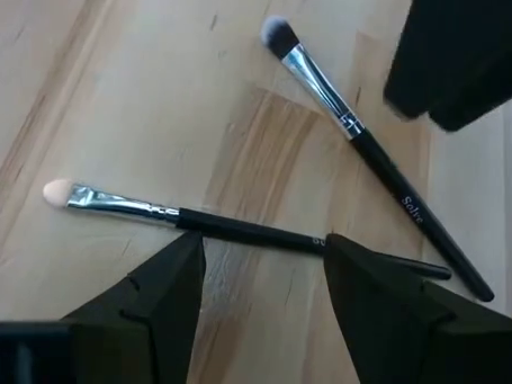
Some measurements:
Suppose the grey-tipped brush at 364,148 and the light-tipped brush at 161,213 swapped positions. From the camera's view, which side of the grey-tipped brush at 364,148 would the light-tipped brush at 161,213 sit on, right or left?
right
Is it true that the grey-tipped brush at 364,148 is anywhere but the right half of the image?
no
